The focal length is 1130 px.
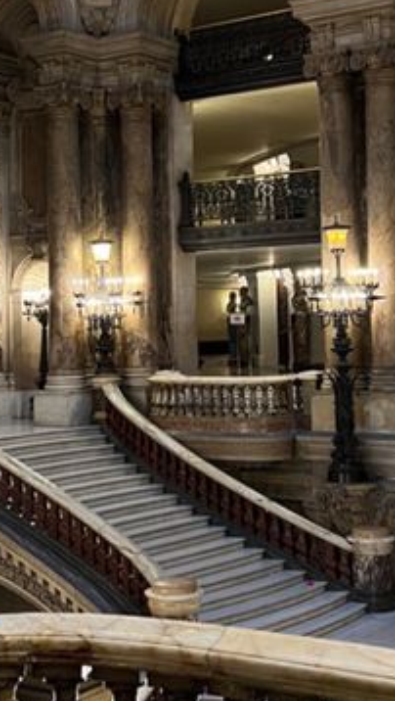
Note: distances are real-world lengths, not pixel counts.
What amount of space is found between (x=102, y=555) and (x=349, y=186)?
21.4 feet

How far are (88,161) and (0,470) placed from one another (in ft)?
20.9

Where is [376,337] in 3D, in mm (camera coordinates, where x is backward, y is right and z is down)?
(-15513, 2448, -190)

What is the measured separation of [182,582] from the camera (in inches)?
401

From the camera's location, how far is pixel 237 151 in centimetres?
2533

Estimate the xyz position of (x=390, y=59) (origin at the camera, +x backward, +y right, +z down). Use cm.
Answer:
(-1525, 266, -400)

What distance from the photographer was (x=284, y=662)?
10.3ft

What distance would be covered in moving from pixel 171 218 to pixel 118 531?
21.7 ft

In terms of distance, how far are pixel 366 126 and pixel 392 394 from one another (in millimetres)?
3753

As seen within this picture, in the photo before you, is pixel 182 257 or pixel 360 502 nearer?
pixel 360 502

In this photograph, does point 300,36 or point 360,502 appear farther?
point 300,36

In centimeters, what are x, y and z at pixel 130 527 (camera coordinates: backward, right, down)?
(-1408, -83, 214)

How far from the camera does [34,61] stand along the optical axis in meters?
18.4

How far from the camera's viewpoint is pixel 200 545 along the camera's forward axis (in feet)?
46.5

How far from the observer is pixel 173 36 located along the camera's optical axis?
720 inches

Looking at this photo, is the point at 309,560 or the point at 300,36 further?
the point at 300,36

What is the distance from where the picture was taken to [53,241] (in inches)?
695

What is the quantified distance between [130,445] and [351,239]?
433 centimetres

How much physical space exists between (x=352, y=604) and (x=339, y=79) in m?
7.10

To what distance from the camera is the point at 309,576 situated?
46.8ft

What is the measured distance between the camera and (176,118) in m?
18.7
